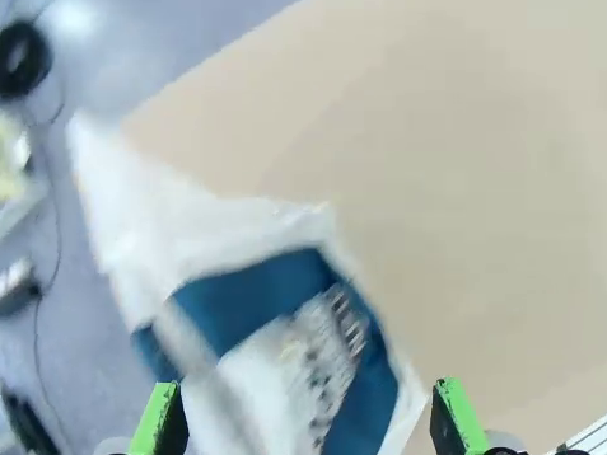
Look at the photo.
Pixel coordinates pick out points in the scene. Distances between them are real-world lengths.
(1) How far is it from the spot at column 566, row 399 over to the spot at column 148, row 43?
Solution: 4.7 ft.
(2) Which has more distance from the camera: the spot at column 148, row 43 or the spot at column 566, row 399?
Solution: The spot at column 148, row 43.
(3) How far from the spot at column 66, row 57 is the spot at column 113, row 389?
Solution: 3.9 ft.
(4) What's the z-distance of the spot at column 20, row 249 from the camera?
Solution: 5.2 ft.
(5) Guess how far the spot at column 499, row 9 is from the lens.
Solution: 1.4 ft.
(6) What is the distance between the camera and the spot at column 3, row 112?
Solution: 5.0 ft.
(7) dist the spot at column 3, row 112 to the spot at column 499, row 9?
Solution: 5.9 ft.
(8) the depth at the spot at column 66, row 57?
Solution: 4.6 ft.
